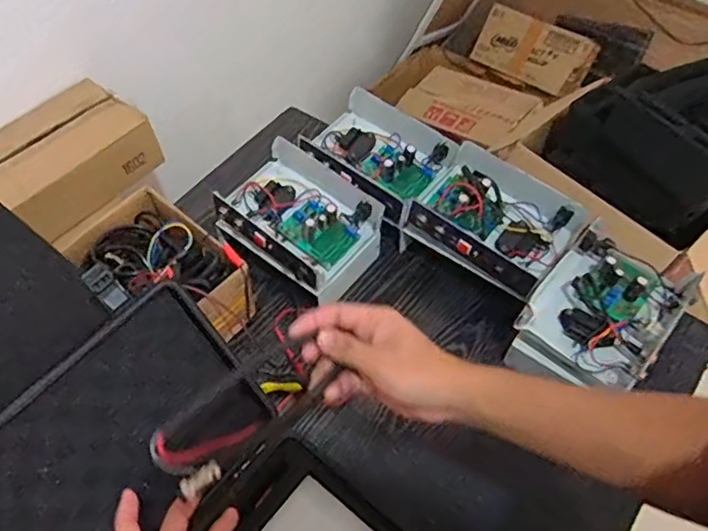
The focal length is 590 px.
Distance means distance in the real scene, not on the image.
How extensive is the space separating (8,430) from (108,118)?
2.385ft

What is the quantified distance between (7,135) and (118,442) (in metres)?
0.758

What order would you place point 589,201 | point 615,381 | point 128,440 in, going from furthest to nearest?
point 589,201, point 615,381, point 128,440

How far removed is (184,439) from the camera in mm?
599

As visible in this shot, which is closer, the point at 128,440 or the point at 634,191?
the point at 128,440

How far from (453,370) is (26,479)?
1.287 feet

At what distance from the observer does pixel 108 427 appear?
1.818ft

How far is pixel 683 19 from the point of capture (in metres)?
1.777

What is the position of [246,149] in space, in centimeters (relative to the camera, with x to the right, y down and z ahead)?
(-19.4, -20.9, 105.2)

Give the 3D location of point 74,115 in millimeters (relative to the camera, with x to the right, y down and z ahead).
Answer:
(-525, -282, 1071)

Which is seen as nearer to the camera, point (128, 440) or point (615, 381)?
point (128, 440)

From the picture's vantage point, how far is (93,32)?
5.723 ft

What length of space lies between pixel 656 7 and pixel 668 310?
1.373 metres

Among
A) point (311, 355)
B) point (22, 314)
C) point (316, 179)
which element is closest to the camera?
point (311, 355)

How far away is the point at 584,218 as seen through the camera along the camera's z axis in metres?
0.827

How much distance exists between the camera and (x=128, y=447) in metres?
0.562

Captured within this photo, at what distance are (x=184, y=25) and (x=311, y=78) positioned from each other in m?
0.443

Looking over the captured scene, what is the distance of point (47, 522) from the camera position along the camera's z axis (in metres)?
0.520

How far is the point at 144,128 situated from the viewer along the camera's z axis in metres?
1.090

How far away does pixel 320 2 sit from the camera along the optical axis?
182.7 cm

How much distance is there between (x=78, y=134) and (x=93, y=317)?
53.3cm

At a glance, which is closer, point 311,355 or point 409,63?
point 311,355

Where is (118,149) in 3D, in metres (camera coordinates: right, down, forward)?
(-0.441, -0.219, 1.075)
